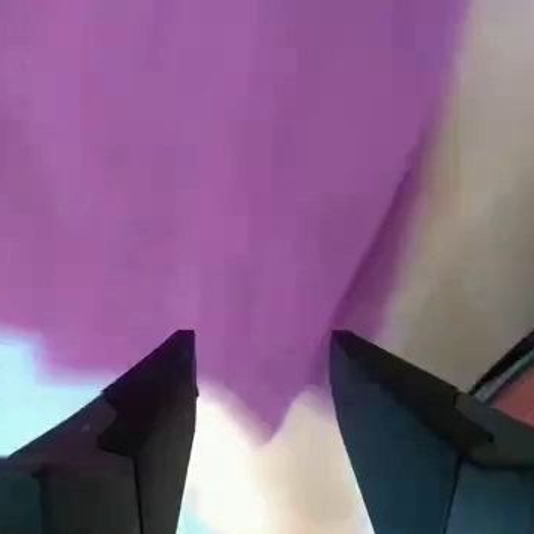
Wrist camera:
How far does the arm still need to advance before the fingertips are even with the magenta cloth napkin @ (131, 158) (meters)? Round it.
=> about 0.03 m
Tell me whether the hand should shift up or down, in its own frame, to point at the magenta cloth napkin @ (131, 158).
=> up
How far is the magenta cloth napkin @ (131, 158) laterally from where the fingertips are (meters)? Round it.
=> left by 0.03 m
